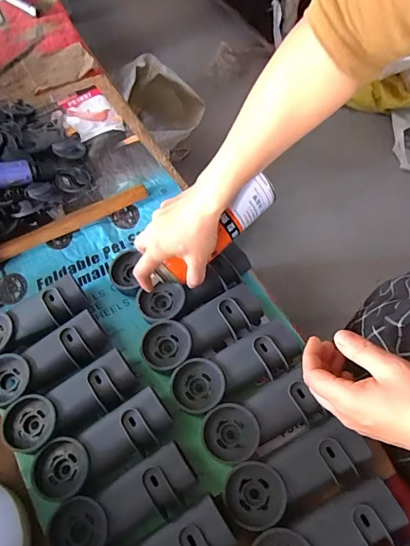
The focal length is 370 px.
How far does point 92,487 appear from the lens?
380 millimetres

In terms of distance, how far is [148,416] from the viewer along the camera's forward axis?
40.3 centimetres

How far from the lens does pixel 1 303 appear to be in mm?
550

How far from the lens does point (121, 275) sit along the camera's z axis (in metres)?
0.544

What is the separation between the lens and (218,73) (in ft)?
7.743

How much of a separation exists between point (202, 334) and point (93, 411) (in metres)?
0.165

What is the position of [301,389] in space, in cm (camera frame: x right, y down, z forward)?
(11.0, 13.6, 41.5)

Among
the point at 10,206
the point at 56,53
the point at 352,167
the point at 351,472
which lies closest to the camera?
the point at 351,472

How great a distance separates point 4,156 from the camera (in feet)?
2.208

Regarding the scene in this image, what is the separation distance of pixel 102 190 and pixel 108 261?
158 mm

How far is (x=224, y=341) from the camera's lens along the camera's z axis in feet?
1.577

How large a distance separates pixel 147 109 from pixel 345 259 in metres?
0.965

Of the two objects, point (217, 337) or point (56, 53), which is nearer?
point (217, 337)

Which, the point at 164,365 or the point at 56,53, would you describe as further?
the point at 56,53

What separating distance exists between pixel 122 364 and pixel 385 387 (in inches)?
11.55

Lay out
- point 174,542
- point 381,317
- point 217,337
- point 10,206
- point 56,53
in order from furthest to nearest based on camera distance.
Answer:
point 56,53
point 10,206
point 217,337
point 381,317
point 174,542

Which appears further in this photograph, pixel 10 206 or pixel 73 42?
pixel 73 42

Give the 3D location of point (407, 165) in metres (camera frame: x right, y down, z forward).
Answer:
(0.872, -0.444, 1.729)

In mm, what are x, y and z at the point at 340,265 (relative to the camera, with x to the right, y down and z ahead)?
(566, -18, 1602)

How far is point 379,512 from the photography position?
1.138 ft

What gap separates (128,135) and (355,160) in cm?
129.4

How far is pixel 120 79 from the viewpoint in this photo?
4.464 ft

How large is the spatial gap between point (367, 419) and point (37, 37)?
1.105 metres
